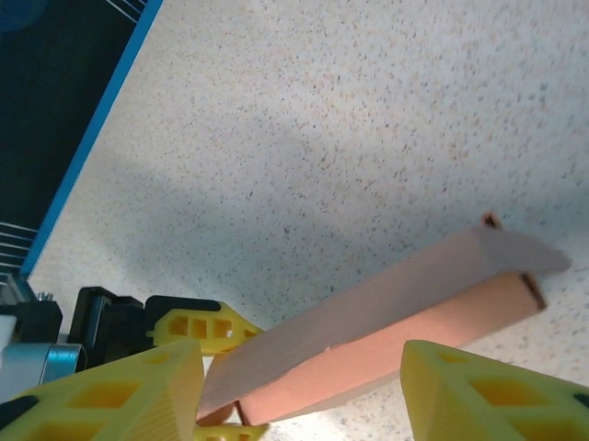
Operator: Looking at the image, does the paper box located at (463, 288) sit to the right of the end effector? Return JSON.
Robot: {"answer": true}
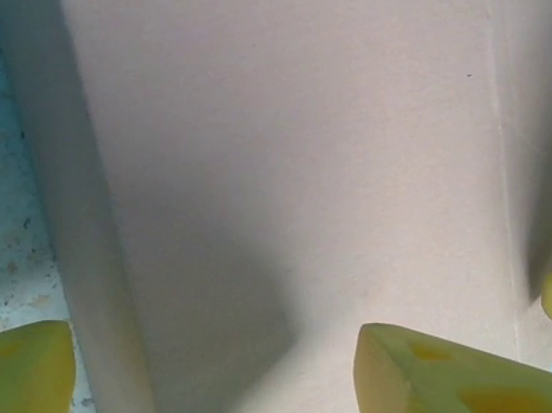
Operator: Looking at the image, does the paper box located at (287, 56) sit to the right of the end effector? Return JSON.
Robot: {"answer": true}
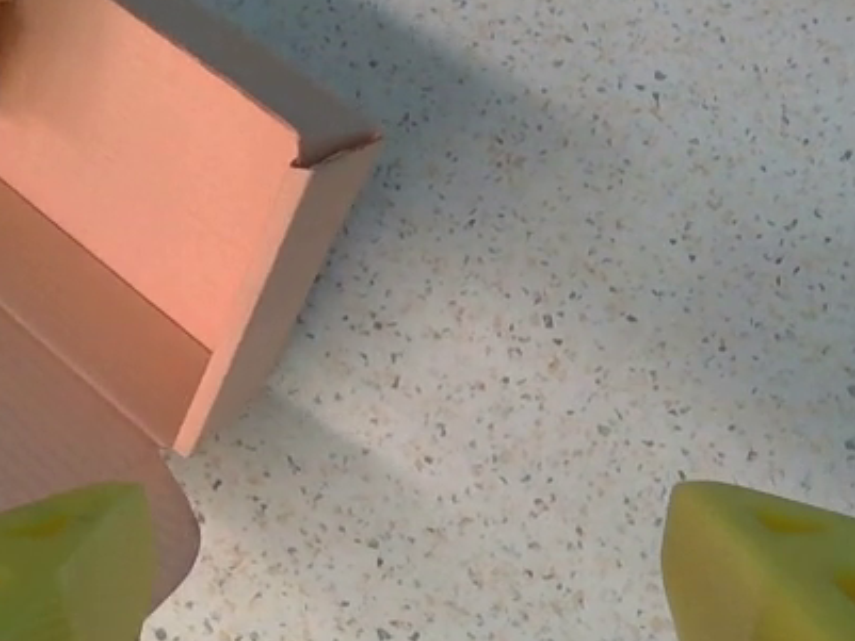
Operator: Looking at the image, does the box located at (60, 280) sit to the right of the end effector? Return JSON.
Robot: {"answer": false}
